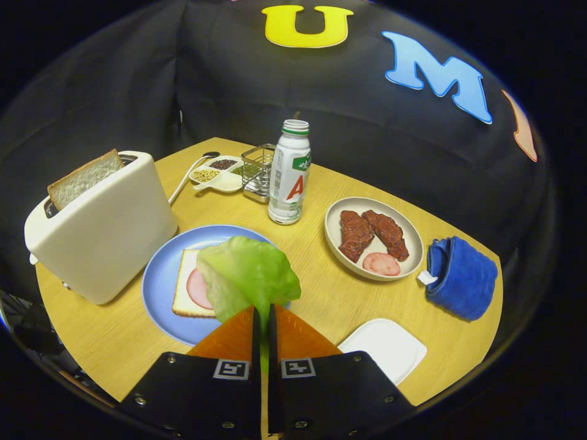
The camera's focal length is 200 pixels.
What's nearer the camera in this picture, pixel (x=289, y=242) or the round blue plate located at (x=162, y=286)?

The round blue plate located at (x=162, y=286)

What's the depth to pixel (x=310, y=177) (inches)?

Approximately 22.6 inches

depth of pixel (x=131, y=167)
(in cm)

Approximately 18.3 centimeters

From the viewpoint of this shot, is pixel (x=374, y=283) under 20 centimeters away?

No

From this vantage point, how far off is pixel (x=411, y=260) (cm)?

Approximately 34.4 centimeters

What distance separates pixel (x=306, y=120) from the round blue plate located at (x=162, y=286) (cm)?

Approximately 64.4 centimeters

